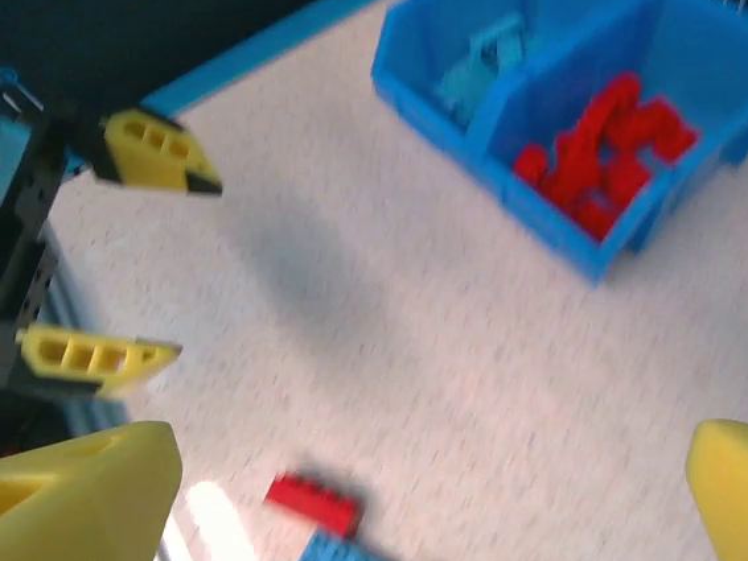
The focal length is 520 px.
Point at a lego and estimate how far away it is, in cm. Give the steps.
Pixel: (295, 493)
Endpoints: (274, 482), (358, 522)
Span in pixels = sqrt((358 - 274)^2 + (522 - 482)^2) = 93 px
Actual span ≈ 6.6 cm
Depth = focal length * actual span / span in pixels = 520 * 6.6 / 93 = 36.9 cm
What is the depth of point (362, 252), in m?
0.487
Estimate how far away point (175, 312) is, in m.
0.480
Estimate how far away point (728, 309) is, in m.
0.419
